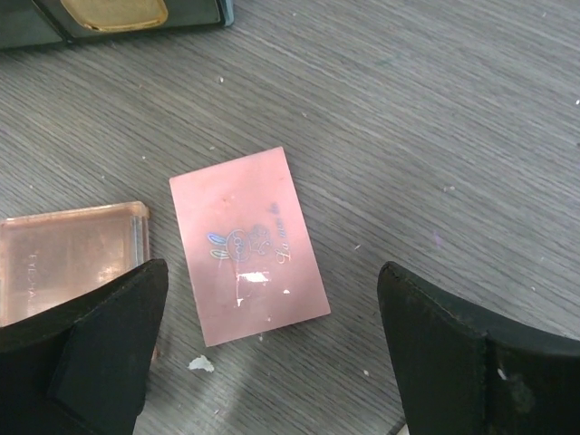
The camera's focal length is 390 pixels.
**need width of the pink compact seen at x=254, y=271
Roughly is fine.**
5 centimetres

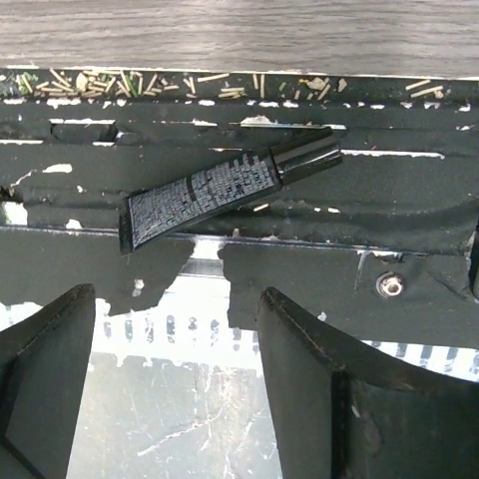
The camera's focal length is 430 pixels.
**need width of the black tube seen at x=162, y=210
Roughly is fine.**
2 centimetres

